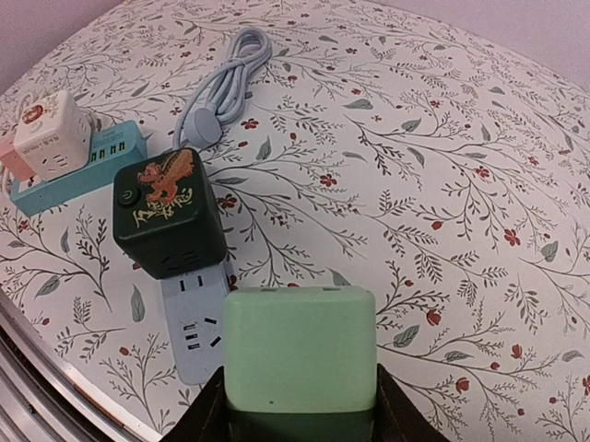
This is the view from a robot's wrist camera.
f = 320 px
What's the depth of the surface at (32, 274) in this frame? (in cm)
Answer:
22.0
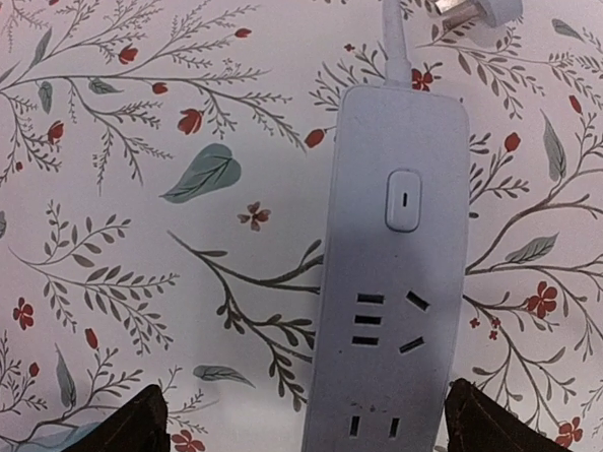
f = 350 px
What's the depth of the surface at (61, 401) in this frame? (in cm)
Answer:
12.8
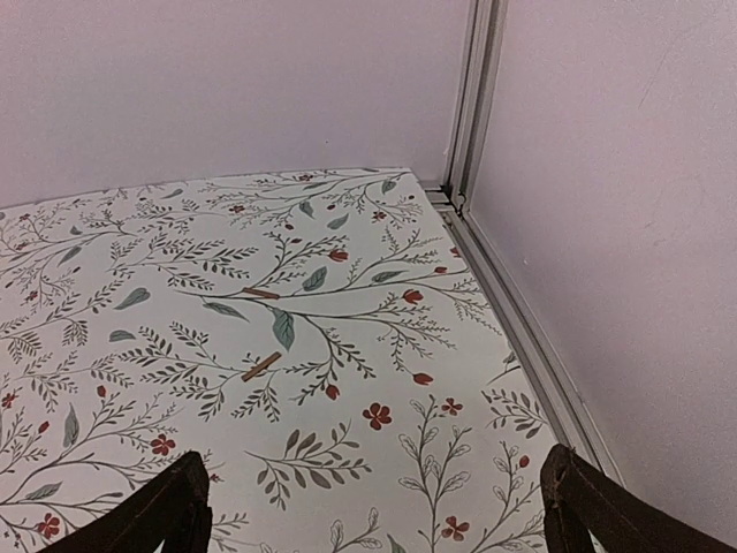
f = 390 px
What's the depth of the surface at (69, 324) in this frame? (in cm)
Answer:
24.6
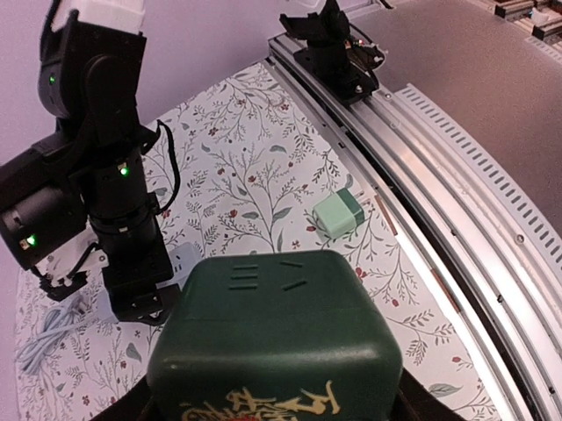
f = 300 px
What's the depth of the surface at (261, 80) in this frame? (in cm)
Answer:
53.5
